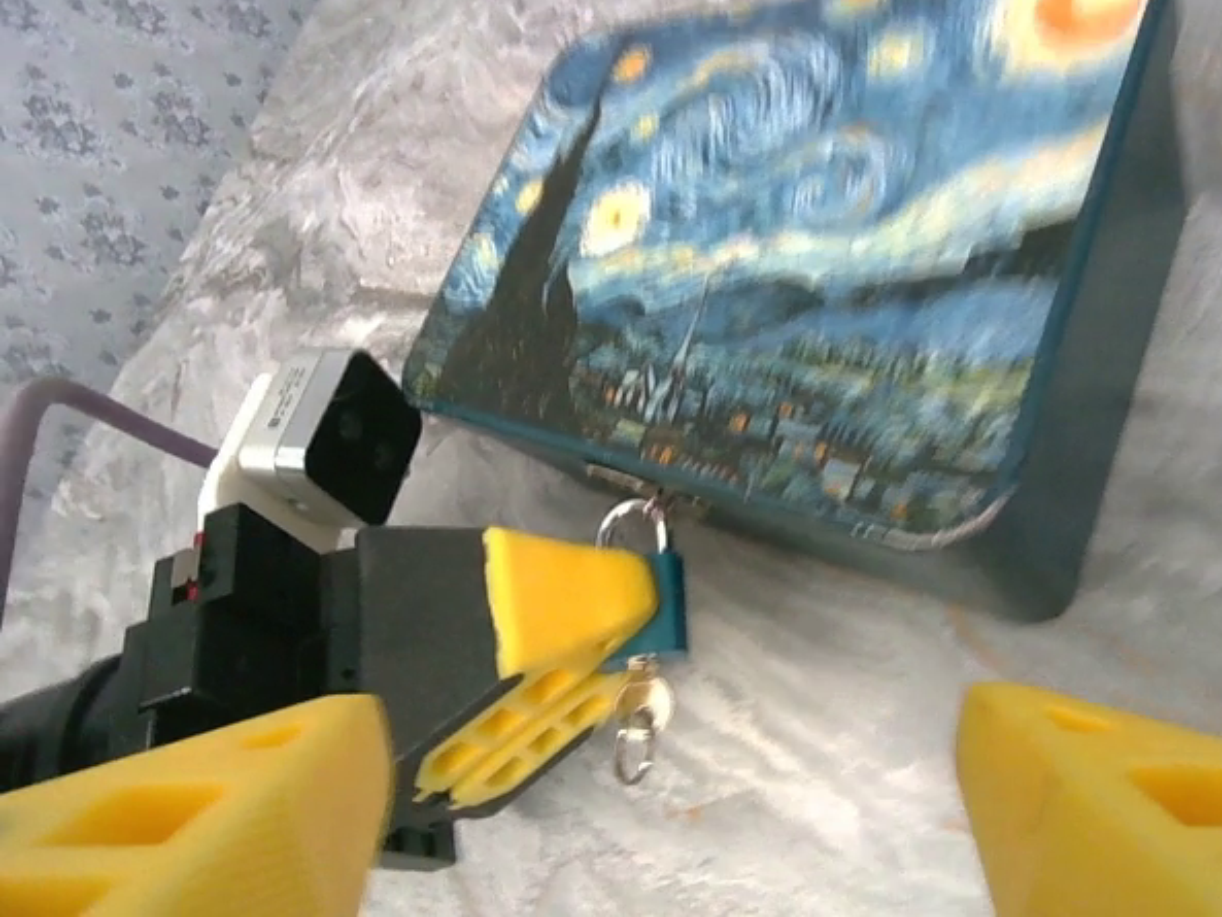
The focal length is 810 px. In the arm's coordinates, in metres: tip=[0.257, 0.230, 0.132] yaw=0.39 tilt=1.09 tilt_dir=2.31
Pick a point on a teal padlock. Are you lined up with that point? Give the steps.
Teal padlock: at (664, 606)
Where the gripper would land, going straight down: (969, 805)
Error right in the picture: about -0.048 m
Error up in the picture: about 0.042 m
Picture right, in the arm's axes = (cos(yaw), sin(yaw)) = (cos(0.39), sin(0.39)) = (0.925, 0.380)
Picture up, in the arm's axes = (-sin(yaw), cos(yaw)) = (-0.380, 0.925)
Move = error right * picture right + error up * picture up = -0.048 * (0.925, 0.380) + 0.042 * (-0.380, 0.925) = (-0.060, 0.021) m
New position = tip + move = (0.257, 0.230) + (-0.060, 0.021) = (0.197, 0.251) m
Length of the move = sqrt((-0.060)^2 + 0.021^2) = 0.064 m
Lined up (within 0.02 m)? 0.064 >= 0.02, so no
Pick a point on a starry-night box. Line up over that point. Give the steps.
Starry-night box: at (825, 235)
Where the gripper would land, going straight down: (969, 805)
Error right in the picture: about 0.015 m (as if seen from straight overhead; perspective puts the point's pixel left of the landing spot)
Error up in the picture: about 0.101 m
Picture right, in the arm's axes = (cos(yaw), sin(yaw)) = (cos(0.39), sin(0.39)) = (0.925, 0.380)
Picture up, in the arm's axes = (-sin(yaw), cos(yaw)) = (-0.380, 0.925)
Move = error right * picture right + error up * picture up = 0.015 * (0.925, 0.380) + 0.101 * (-0.380, 0.925) = (-0.025, 0.099) m
New position = tip + move = (0.257, 0.230) + (-0.025, 0.099) = (0.232, 0.329) m
Length of the move = sqrt((-0.025)^2 + 0.099^2) = 0.102 m
Already lined up (within 0.02 m)? 0.102 >= 0.02, so no
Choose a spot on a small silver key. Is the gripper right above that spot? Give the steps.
Small silver key: at (654, 705)
Where the gripper would land, going straight down: (969, 805)
Error right in the picture: about -0.082 m
Error up in the picture: about 0.032 m
Picture right, in the arm's axes = (cos(yaw), sin(yaw)) = (cos(0.39), sin(0.39)) = (0.925, 0.380)
Picture up, in the arm's axes = (-sin(yaw), cos(yaw)) = (-0.380, 0.925)
Move = error right * picture right + error up * picture up = -0.082 * (0.925, 0.380) + 0.032 * (-0.380, 0.925) = (-0.088, -0.002) m
New position = tip + move = (0.257, 0.230) + (-0.088, -0.002) = (0.169, 0.228) m
Length of the move = sqrt((-0.088)^2 + (-0.002)^2) = 0.088 m
Lined up (within 0.02 m)? 0.088 >= 0.02, so no
